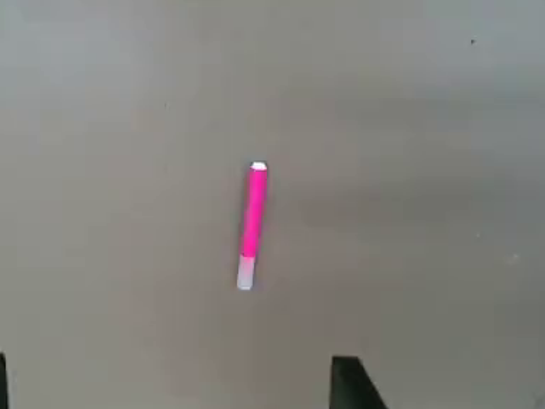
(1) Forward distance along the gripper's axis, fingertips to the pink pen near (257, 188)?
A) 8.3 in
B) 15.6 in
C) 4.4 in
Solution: B
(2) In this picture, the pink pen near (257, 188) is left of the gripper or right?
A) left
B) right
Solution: B
